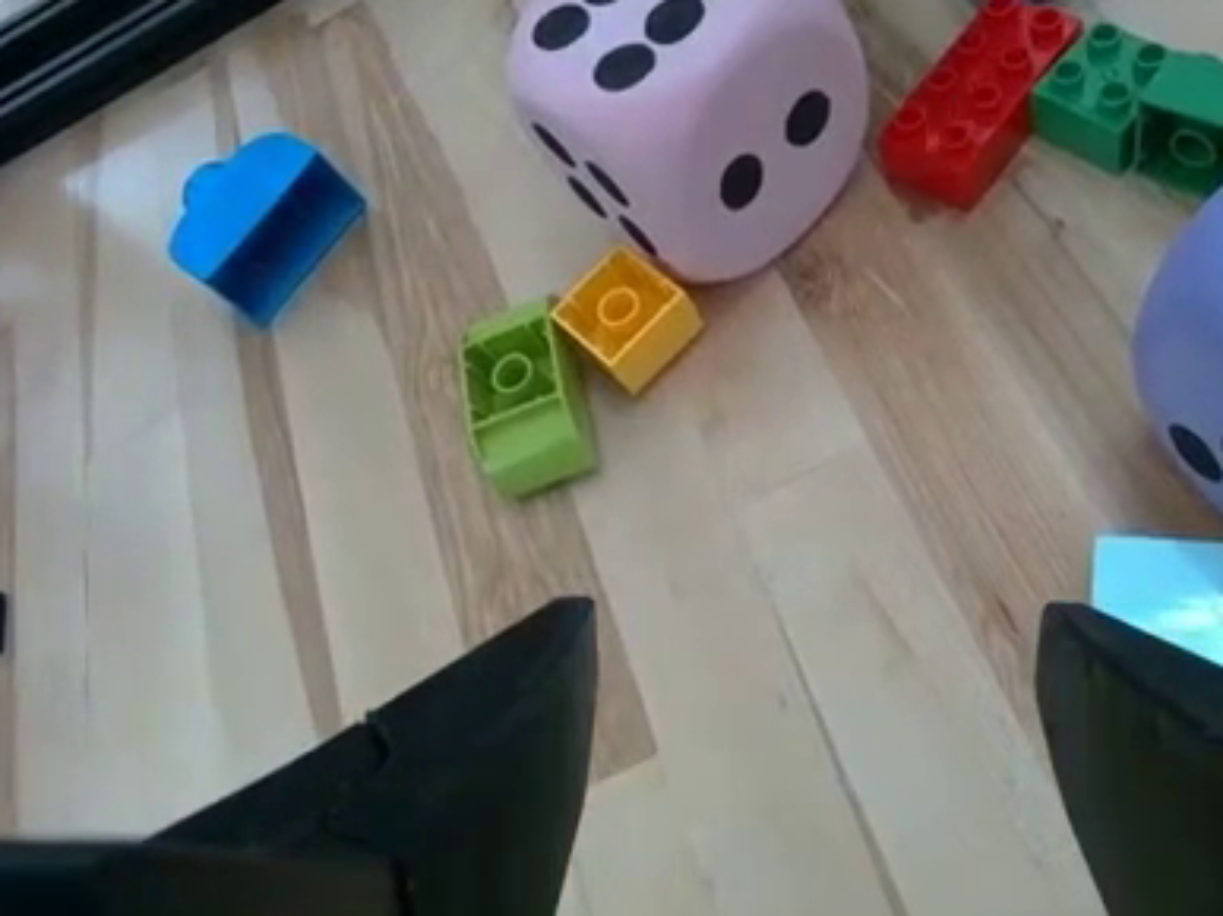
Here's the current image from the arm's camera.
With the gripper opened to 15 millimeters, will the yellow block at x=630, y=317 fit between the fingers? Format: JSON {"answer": false}
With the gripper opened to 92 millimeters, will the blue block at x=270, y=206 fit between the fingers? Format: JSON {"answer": true}
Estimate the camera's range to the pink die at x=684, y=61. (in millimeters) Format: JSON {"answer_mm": 266}
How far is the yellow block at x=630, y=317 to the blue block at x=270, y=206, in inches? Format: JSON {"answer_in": 6.2}
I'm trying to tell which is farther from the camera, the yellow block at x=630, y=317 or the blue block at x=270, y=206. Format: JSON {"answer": "blue block"}
